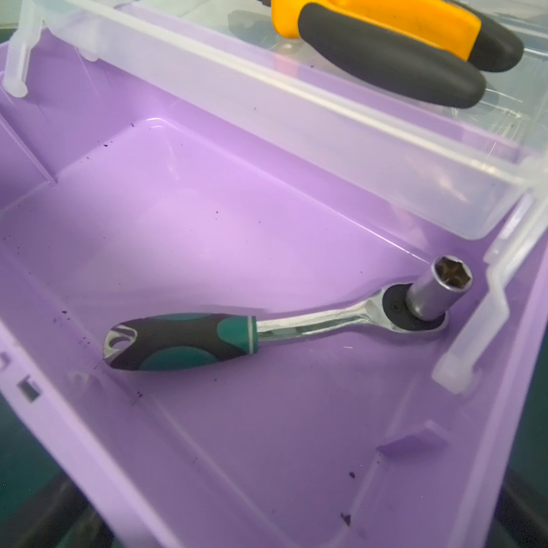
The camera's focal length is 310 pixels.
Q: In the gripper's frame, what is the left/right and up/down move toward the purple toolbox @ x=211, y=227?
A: The gripper should go 4.0 cm to the left and 2.4 cm up.
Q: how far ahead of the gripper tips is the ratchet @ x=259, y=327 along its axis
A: Roughly 6.2 cm ahead of the tips.
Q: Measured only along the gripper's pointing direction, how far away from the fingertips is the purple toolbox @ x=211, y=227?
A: Looks like 12.2 cm.
